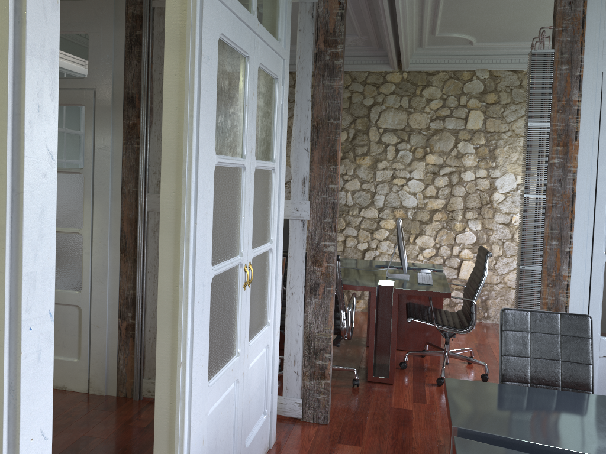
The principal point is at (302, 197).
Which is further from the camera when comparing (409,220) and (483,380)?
(409,220)

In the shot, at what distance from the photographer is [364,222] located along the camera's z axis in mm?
6060

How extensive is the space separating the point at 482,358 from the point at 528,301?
6.37 ft

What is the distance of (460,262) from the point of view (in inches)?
230

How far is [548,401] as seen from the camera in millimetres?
2152

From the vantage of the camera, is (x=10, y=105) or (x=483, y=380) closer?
(x=10, y=105)

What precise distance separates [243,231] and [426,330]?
2.93 m

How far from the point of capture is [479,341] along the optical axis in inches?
201

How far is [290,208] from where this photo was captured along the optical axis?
10.7 feet

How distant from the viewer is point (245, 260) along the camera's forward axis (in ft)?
7.80

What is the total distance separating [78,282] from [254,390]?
166 cm

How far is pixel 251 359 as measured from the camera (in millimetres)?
2530

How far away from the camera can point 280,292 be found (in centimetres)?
299

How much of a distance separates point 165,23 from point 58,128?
2191 millimetres

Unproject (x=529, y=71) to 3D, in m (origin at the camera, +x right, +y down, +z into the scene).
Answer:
(1.26, -0.70, 2.91)

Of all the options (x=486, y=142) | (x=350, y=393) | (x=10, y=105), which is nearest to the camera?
(x=10, y=105)

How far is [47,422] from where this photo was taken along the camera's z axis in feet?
3.55

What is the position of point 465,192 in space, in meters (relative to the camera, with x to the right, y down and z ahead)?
(1.81, -0.06, 5.82)

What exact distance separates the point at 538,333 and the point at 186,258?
1835 mm

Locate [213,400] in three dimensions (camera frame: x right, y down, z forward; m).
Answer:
(-0.35, 0.80, 2.06)

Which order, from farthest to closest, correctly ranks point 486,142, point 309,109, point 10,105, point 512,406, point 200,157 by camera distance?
point 486,142
point 309,109
point 512,406
point 200,157
point 10,105

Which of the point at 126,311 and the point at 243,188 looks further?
the point at 126,311

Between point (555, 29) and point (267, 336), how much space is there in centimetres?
228
